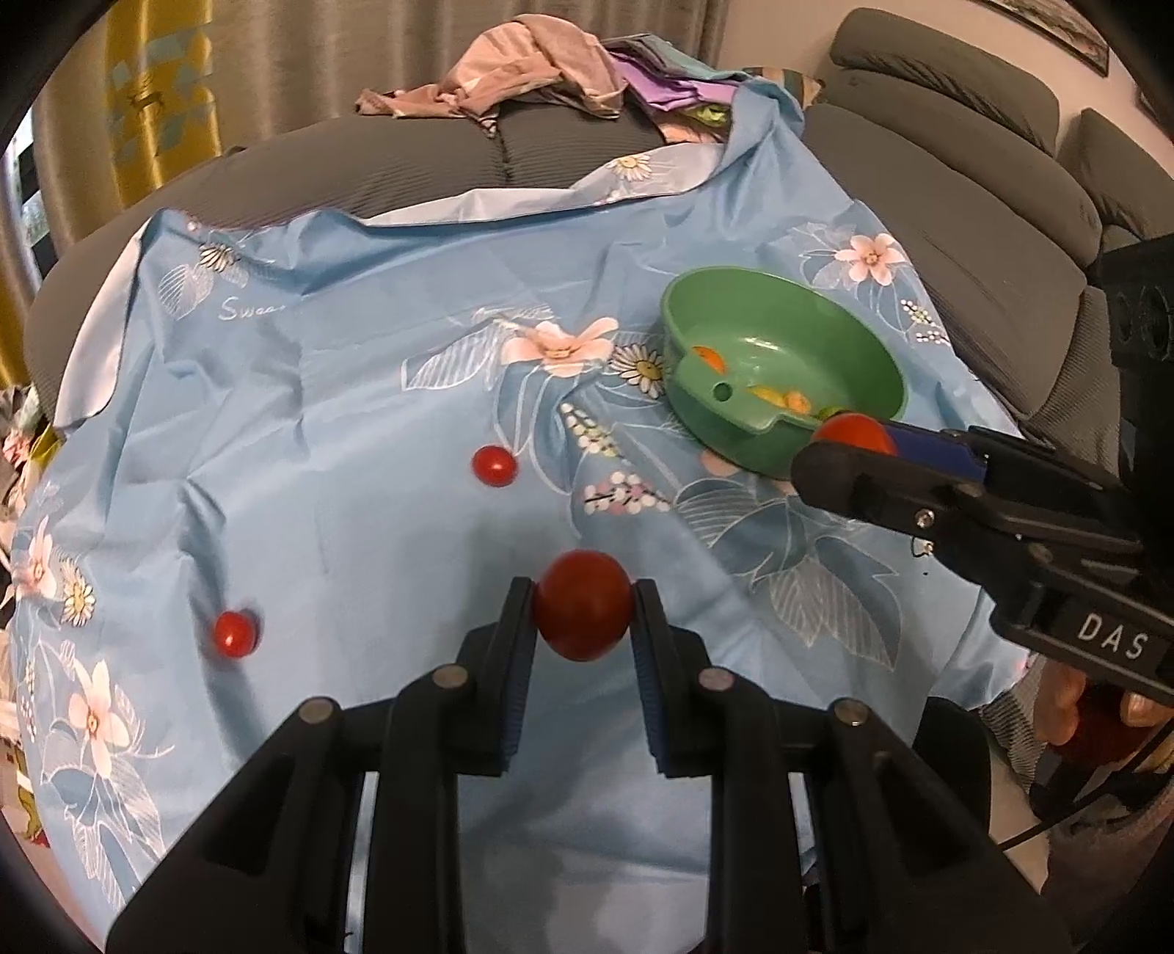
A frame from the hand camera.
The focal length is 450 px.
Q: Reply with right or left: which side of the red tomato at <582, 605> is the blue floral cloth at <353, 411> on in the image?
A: left
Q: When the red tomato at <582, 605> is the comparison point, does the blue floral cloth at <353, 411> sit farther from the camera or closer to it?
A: farther
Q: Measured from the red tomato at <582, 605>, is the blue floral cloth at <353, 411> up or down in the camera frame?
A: up
